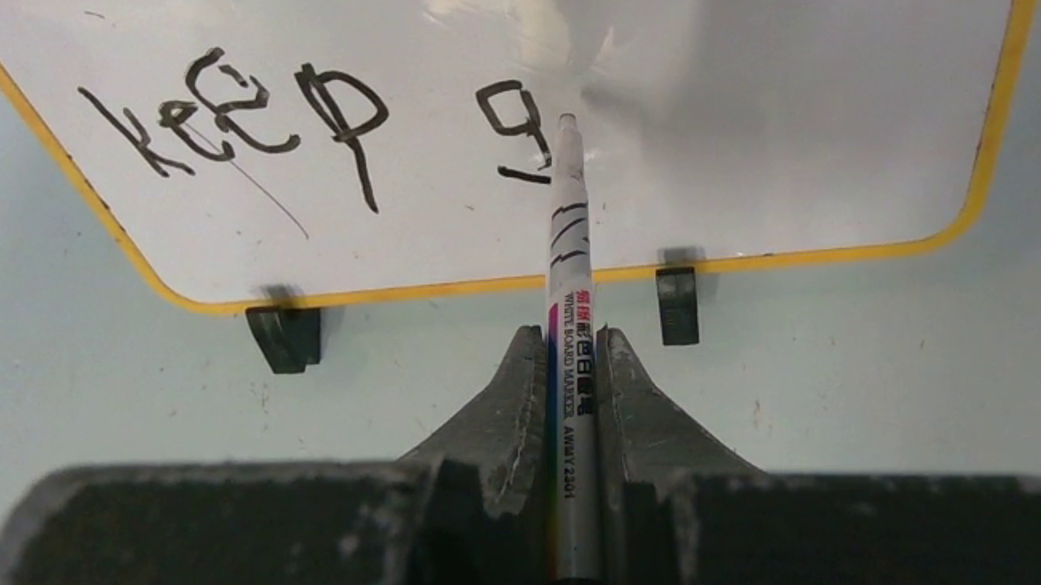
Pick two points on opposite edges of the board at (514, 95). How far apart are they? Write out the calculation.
True span ≈ 29.4 cm
Endpoints: (8, 95), (1009, 95)
Span in pixels = 1009 - 8 = 1001 px
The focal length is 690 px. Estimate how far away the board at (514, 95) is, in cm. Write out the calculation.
Depth = focal length × true span / span in pixels = 690 × 29.4 / 1001 = 20.3 cm
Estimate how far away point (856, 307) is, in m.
0.25
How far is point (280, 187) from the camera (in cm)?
22.5
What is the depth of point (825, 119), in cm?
19.8
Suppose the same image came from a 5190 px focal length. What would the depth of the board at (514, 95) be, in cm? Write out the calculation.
Depth = focal length × true span / span in pixels = 5190 × 29.4 / 1001 = 152.4 cm
